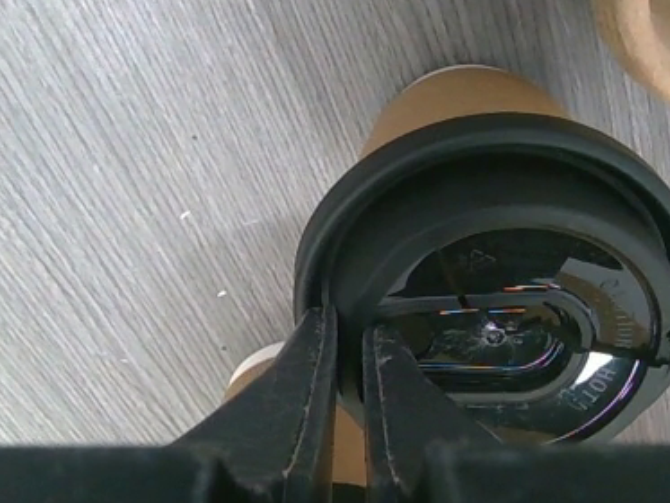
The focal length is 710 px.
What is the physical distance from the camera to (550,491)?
0.106 feet

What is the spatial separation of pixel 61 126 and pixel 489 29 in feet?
0.455

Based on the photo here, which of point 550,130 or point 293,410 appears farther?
point 550,130

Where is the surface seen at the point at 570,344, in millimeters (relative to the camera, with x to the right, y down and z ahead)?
(50, 20, 147)

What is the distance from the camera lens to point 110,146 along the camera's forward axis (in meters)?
0.230

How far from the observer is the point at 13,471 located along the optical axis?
0.034 metres

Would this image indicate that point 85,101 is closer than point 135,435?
Yes

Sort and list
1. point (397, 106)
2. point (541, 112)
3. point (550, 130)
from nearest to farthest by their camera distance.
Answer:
point (550, 130) → point (541, 112) → point (397, 106)

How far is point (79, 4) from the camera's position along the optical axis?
20.7 cm

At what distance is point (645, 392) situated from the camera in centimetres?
15.1

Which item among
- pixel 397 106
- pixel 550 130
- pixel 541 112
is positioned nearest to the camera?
pixel 550 130

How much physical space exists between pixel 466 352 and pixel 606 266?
34 mm

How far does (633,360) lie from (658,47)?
0.076m

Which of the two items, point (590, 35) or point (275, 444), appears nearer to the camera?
point (275, 444)

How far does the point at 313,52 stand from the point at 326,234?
0.306ft

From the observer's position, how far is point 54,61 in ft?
0.706

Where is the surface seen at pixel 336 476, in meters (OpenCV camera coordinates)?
(0.001, 0.066, 0.206)

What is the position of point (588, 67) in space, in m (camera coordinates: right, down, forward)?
(0.083, -0.060, 0.225)

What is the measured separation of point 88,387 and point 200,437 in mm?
220

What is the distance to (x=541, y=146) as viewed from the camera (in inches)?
5.28

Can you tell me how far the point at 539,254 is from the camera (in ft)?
0.449

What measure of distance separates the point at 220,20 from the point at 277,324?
0.115 meters

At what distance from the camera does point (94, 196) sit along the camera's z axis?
239mm
